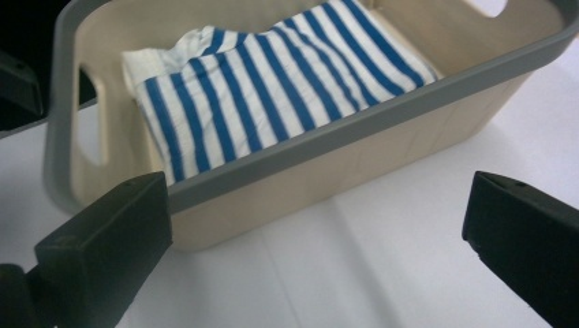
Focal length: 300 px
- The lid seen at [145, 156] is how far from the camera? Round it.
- not in view
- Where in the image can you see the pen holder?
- can't see any pen holder
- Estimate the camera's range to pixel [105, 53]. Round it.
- ~0.22 metres
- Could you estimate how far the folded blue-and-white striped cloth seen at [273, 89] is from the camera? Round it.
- ~0.22 metres
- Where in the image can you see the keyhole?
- not in this picture
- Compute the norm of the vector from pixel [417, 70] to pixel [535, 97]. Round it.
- ~0.09 metres
